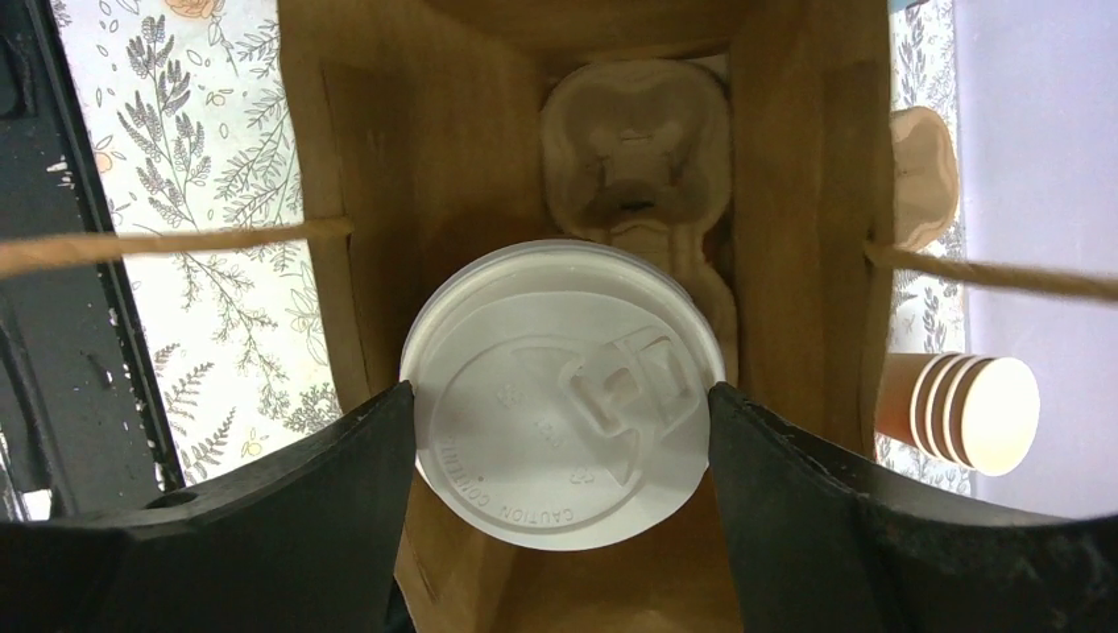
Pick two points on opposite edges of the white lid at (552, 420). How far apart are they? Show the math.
Actual size ≈ 8.4 cm
Opposite edges: (527, 546), (588, 244)
Size in pixels = √((588 − 527)² + (546 − 244)²) = 308 px
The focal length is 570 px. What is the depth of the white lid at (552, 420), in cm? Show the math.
Depth = focal length × actual size / size in pixels = 570 × 8.4 / 308 = 15.5 cm
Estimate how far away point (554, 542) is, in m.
0.157
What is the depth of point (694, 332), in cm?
14.1
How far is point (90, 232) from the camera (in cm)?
29.8
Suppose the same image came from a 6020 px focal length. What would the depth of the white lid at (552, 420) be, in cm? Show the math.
Depth = focal length × actual size / size in pixels = 6020 × 8.4 / 308 = 164.2 cm
